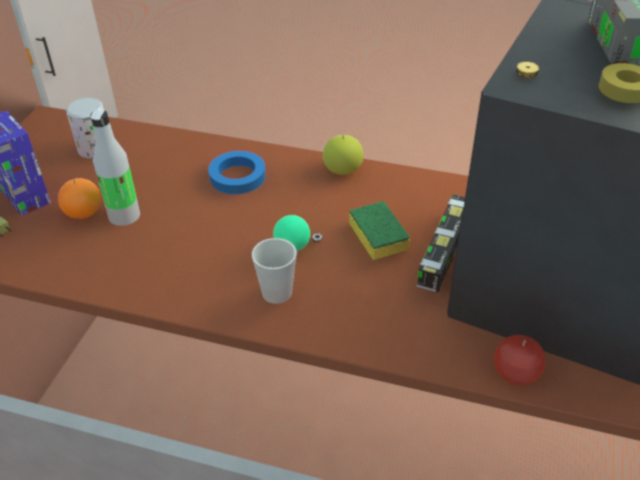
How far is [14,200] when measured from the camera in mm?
1424

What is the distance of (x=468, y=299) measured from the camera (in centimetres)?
118.8

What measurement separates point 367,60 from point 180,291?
2.224 metres

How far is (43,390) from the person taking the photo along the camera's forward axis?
1980 mm

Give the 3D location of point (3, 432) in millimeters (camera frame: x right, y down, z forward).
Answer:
(-435, 265, 1017)

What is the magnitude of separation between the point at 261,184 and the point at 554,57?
2.205 feet

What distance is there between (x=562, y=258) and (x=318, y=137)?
1880 millimetres

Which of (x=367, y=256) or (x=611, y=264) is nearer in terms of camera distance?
(x=611, y=264)

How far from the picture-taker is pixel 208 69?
323.7 centimetres

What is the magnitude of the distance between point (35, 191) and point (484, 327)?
0.882 m

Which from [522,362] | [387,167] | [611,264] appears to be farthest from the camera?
[387,167]

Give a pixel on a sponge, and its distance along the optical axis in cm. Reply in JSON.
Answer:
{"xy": [379, 230], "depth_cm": 134.7}

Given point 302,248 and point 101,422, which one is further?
point 302,248

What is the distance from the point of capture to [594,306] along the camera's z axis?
42.36 inches

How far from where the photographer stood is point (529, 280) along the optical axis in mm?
1103

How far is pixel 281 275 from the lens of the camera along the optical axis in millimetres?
1208

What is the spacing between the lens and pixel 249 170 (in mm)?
1539

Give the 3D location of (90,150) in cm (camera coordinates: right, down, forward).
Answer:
(-48.3, -18.8, 155.5)
